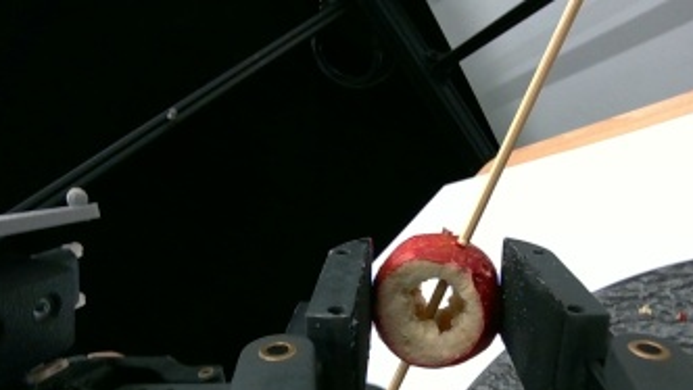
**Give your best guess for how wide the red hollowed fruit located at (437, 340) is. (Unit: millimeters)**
approx. 27 mm

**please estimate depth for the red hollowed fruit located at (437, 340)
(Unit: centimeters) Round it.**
approx. 10 cm

